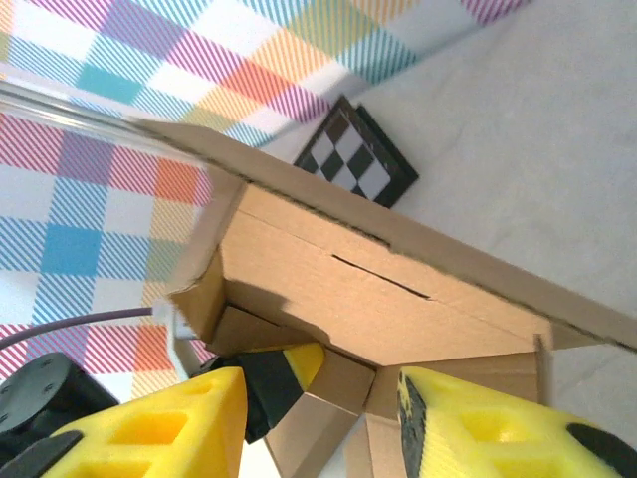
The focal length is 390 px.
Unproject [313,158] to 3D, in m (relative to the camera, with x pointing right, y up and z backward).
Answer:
(-0.001, 0.126, -0.607)

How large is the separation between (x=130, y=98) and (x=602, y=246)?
70.9 centimetres

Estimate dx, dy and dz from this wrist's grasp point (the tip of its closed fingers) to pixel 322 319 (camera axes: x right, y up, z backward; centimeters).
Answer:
(0.4, -1.6, -16.1)

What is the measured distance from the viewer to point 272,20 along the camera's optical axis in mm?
480

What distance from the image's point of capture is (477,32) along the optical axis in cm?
46.5

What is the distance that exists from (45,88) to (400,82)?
1.920 feet

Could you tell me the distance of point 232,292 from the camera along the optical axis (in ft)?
0.889

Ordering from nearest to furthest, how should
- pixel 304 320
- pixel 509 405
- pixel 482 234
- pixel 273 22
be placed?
pixel 509 405, pixel 304 320, pixel 482 234, pixel 273 22

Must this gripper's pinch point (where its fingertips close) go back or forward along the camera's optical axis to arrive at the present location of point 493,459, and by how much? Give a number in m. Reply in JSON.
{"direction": "back", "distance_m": 0.036}

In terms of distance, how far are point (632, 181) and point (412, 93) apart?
28.3 cm

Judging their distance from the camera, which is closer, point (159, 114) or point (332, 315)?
point (332, 315)

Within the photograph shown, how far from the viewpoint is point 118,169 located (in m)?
0.769

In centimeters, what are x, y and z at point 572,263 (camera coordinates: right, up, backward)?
(23.6, -2.1, -35.4)

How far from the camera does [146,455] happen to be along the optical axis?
5.9cm

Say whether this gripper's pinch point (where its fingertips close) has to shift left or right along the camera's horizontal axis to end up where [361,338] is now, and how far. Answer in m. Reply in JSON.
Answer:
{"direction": "right", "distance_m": 0.030}

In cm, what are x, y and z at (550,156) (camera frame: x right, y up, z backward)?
(23.3, 8.2, -38.2)

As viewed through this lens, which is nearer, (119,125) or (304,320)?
(304,320)

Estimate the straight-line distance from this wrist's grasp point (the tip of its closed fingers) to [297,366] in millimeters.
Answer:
213

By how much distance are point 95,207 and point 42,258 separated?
12.6cm

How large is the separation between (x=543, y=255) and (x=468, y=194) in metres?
0.107

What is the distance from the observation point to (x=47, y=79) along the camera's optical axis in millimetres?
629

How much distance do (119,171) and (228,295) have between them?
0.610m

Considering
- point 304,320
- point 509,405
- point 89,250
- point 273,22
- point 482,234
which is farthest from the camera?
point 89,250

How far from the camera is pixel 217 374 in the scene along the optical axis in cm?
8.7

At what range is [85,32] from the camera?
51.6 cm

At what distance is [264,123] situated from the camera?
2.443 feet

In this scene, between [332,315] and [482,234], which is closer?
[332,315]
